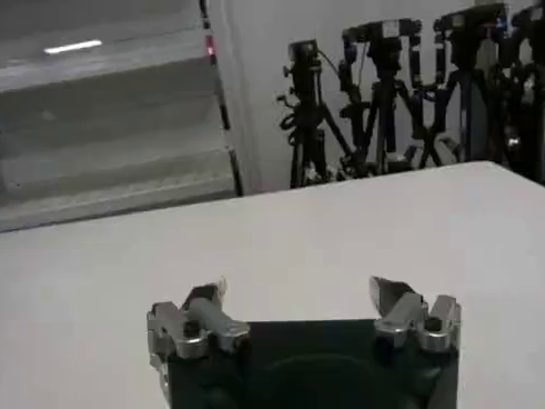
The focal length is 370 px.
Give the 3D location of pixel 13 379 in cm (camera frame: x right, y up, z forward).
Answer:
(-22.8, -15.4, 33.0)

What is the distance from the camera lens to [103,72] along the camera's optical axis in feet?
3.326

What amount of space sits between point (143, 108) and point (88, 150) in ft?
0.879

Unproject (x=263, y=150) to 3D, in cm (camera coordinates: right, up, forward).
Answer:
(-3.6, 23.0, 159.4)

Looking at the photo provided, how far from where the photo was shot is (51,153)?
141.0 cm

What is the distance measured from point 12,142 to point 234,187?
928mm

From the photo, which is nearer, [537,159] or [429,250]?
[429,250]

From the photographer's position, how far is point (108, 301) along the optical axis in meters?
0.426

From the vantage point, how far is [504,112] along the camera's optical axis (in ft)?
3.753

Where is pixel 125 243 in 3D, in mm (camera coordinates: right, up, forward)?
(-226, -61, 579)

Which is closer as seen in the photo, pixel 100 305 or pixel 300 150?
pixel 100 305

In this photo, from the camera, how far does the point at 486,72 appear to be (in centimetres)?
114.9

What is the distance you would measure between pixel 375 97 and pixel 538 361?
1.044 metres

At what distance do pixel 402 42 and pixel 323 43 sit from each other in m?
0.468

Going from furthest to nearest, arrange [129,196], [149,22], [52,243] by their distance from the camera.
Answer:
1. [149,22]
2. [129,196]
3. [52,243]

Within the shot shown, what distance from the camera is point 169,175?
1.234 metres

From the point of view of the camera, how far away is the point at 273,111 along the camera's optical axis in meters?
1.559

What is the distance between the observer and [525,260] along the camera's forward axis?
1.149 ft

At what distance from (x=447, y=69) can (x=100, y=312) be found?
1.360 meters

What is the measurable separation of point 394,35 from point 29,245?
3.596 feet

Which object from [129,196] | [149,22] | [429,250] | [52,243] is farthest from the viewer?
[149,22]

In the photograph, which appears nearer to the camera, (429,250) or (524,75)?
(429,250)

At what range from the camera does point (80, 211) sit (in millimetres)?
1087
